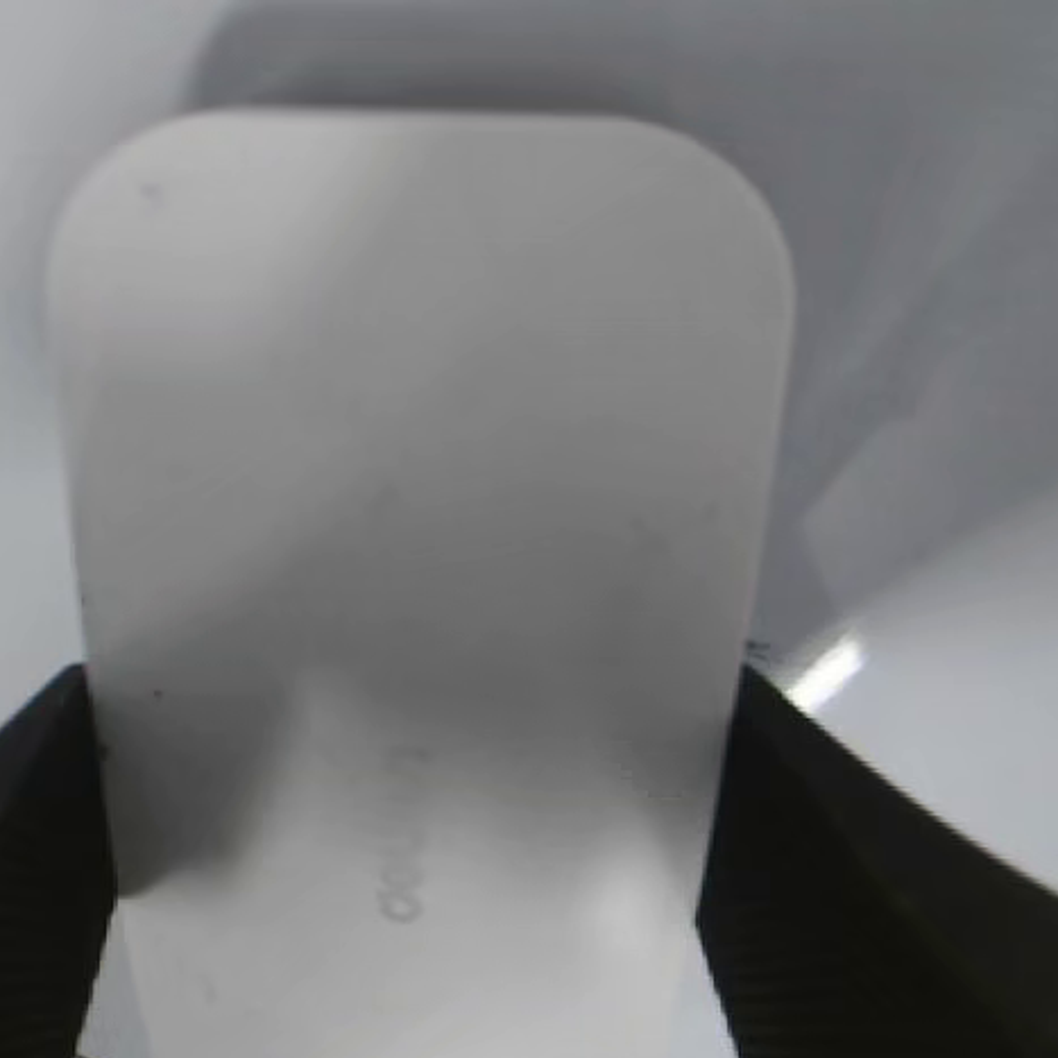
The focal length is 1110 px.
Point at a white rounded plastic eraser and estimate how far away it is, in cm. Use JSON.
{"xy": [424, 384], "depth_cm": 9.6}
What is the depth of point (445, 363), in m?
0.095
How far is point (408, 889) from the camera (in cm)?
11.4
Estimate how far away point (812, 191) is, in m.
0.117
